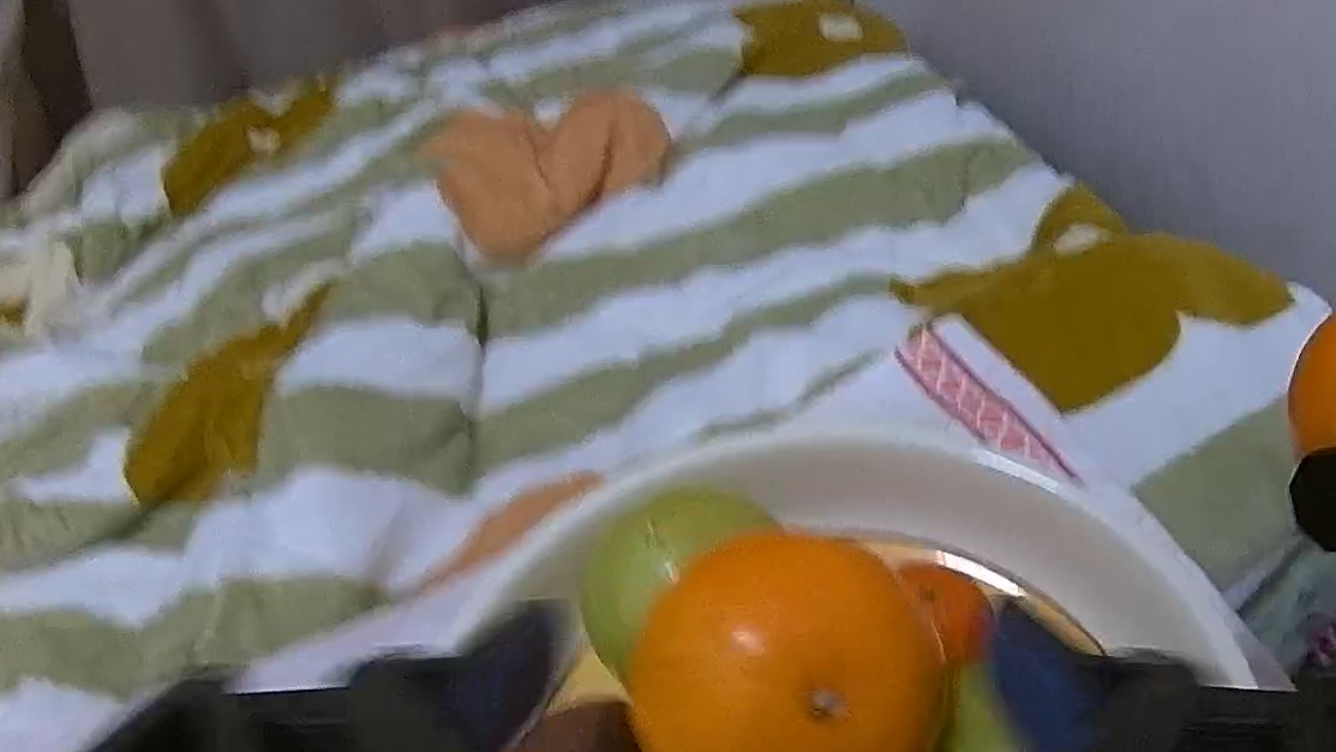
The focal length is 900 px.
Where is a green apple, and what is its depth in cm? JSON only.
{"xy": [658, 537], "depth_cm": 20.4}
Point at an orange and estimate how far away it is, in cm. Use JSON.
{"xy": [784, 678], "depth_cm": 13.7}
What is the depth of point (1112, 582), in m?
0.22
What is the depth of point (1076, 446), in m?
0.28
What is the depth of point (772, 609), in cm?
14.2
